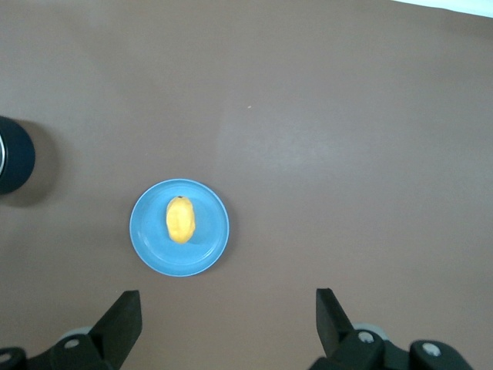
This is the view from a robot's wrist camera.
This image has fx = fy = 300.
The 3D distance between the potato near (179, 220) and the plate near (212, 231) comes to 84 millimetres.
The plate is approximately 198 millimetres in width.
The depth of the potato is 555 millimetres.
